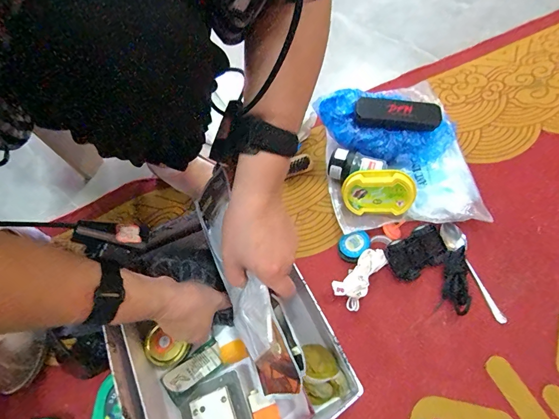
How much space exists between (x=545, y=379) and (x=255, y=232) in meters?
0.456

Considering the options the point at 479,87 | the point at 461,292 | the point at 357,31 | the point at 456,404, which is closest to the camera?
the point at 456,404

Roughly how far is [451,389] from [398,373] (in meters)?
0.071

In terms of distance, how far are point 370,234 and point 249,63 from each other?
1.146ft

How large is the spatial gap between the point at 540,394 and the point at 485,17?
89.3cm

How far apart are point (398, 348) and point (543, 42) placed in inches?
31.52

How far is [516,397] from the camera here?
1.454 feet

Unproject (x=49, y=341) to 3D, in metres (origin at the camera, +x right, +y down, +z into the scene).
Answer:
(-0.353, 0.203, 0.507)

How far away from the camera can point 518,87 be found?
0.708 meters

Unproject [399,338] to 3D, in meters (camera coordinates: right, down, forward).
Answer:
(0.175, 0.189, 0.485)

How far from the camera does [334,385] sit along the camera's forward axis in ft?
1.426

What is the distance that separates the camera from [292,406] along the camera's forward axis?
1.471 feet

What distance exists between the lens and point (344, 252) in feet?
1.791

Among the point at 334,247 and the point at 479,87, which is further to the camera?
the point at 479,87

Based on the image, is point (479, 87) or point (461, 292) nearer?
point (461, 292)

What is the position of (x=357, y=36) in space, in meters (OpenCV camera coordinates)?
(0.192, -0.429, 0.820)

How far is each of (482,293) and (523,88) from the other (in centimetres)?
48.0

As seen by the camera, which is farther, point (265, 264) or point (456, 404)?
point (456, 404)

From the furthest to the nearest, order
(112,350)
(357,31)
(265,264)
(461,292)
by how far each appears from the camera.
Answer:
1. (357,31)
2. (461,292)
3. (112,350)
4. (265,264)

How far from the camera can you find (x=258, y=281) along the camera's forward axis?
35.2 cm

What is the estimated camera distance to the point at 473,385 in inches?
17.84

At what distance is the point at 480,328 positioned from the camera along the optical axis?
485 millimetres

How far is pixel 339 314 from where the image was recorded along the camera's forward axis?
50.7cm
